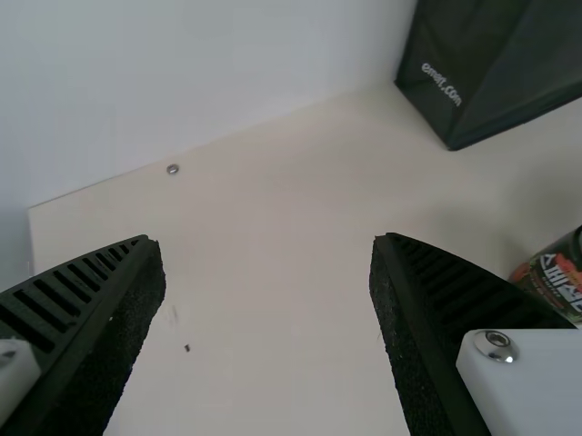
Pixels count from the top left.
Now determine: the bottle at [556, 277] or the point at [302, 288], which is farther from the camera? -> the point at [302, 288]
I want to know how far the point at [522, 416] is from the camera. -> roughly 2.2 in
What is the distance between the camera and the point at [288, 308]? -> roughly 13.8 in
How far is the point at [105, 259] from where the picture was taken? -> roughly 4.0 in
